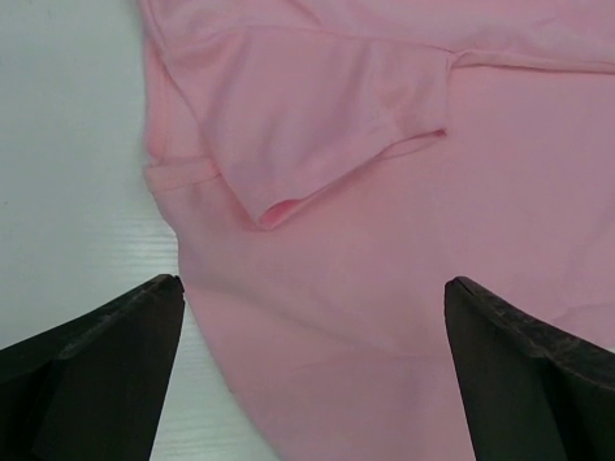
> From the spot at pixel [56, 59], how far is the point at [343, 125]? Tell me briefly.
approx 18.1 cm
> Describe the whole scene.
A piece of pink fabric, which may be a garment, lies on a pale surface with part of it folded over near the top. Two dark gripper fingers reach in from the lower left and lower right. Nothing else is on the visible part of the surface.
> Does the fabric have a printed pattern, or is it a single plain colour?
Single plain colour
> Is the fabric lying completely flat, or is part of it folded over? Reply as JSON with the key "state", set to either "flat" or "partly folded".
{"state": "partly folded"}
